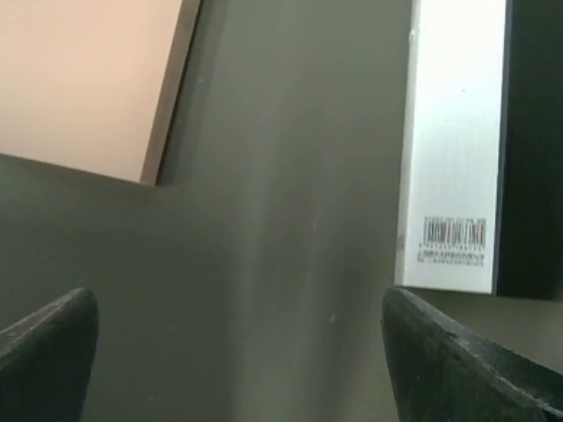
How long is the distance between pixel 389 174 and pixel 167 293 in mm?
147

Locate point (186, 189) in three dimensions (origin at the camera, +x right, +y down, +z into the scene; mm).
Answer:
(-57, -13, 334)

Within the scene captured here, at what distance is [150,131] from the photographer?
1.067 feet

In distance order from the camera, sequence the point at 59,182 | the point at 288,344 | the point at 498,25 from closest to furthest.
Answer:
1. the point at 498,25
2. the point at 288,344
3. the point at 59,182

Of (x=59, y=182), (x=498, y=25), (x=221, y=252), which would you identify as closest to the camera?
(x=498, y=25)

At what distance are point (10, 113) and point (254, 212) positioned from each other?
0.222 m

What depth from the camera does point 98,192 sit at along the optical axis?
0.368 meters

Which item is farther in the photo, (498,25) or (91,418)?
(91,418)

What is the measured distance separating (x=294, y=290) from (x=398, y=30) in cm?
14.0

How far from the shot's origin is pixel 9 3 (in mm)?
428

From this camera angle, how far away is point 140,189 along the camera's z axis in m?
0.351

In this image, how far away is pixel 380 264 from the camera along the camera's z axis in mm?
274

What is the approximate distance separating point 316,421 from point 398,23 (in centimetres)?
20.2

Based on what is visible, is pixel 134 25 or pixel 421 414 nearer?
pixel 421 414

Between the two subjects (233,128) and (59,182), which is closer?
(233,128)

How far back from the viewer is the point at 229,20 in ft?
1.095

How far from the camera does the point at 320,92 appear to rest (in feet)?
0.985

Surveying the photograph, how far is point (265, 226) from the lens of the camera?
306mm

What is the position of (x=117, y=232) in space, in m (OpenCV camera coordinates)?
(-0.105, 0.014, 0.356)

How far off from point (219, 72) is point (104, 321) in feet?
0.560

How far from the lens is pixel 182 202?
33.4 cm

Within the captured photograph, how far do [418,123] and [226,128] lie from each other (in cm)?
11.5

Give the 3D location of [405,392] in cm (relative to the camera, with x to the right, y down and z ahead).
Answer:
(2.8, 4.2, 12.9)
